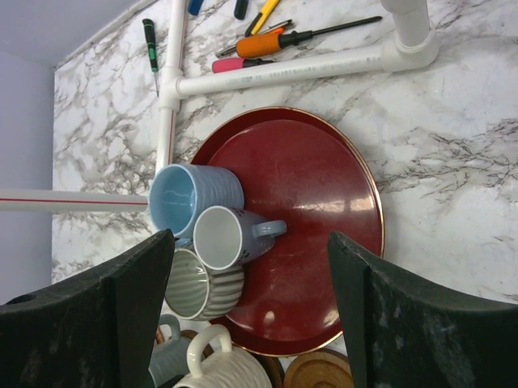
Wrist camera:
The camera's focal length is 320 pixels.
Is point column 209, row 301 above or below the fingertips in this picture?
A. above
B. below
B.
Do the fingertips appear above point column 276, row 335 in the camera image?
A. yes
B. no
A.
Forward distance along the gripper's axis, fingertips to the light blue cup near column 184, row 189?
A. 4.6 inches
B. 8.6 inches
B.
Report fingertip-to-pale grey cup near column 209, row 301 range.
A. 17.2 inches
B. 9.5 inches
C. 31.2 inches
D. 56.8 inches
B.
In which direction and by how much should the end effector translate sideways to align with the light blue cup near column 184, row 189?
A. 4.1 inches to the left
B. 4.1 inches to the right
A.
